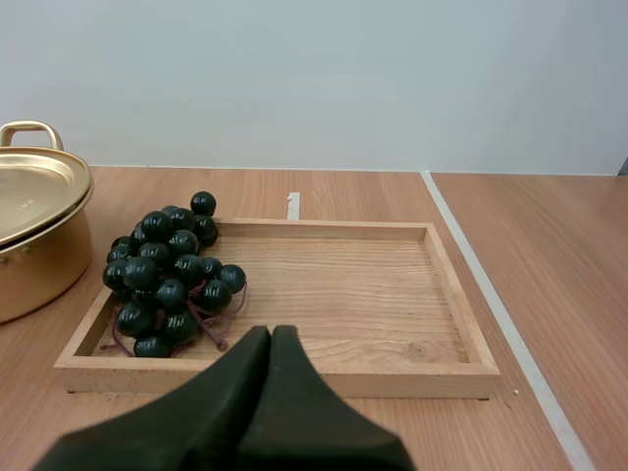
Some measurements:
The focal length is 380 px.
Q: Estimate the camera's range to the spot at x=177, y=273. Answer in inches. Say it as you would aloud.
A: Ten inches.
Q: Does the spot at x=602, y=312 appear deeper in the image than the spot at x=355, y=103? Answer yes or no.
A: No.
Q: Which of the two, the spot at x=448, y=441 or the spot at x=224, y=269, is further from the camera?
A: The spot at x=224, y=269.
